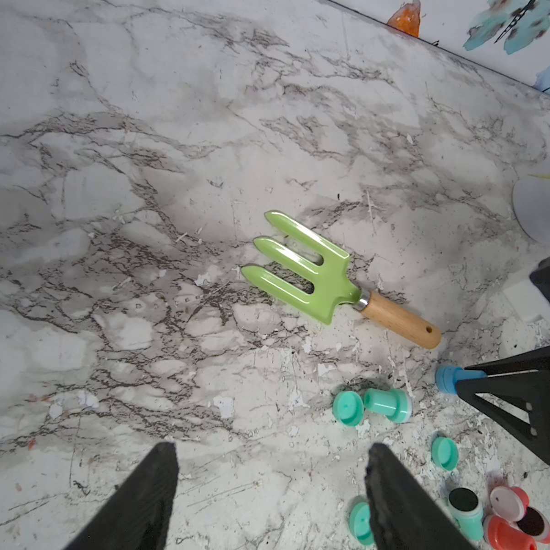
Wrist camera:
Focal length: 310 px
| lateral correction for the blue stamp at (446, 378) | Right. |
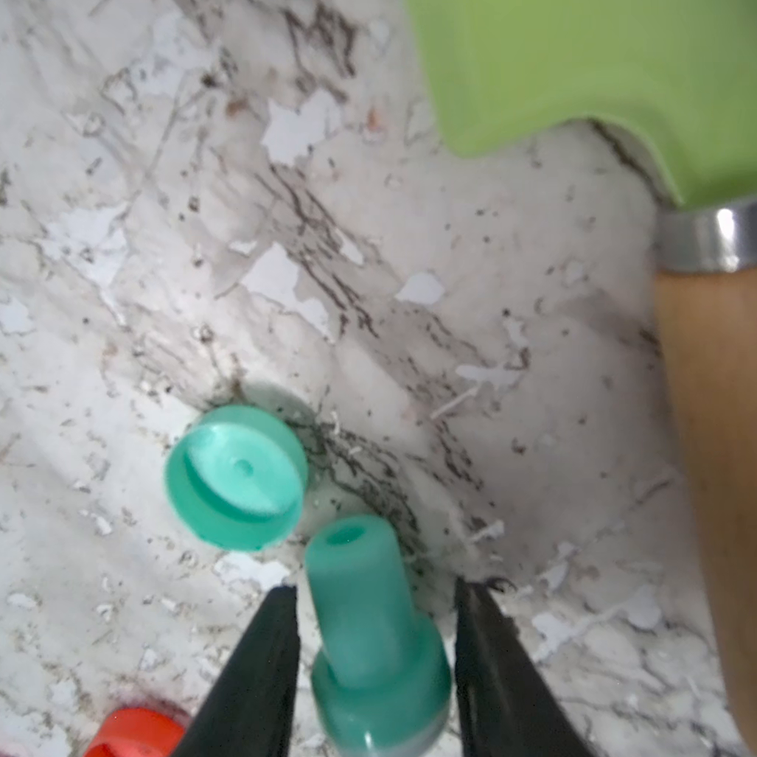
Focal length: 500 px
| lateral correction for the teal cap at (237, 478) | Left. |
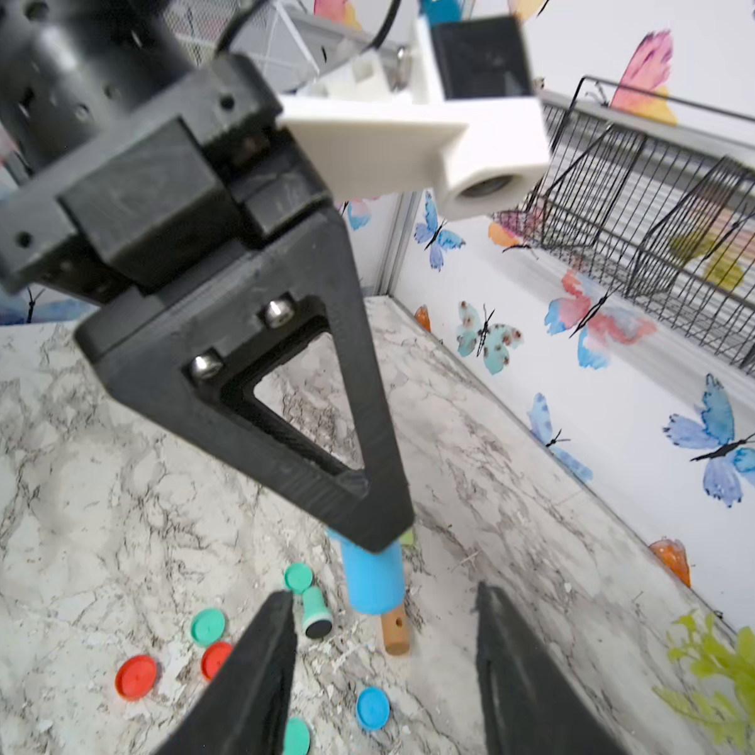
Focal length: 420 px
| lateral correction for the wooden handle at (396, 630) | Right. |
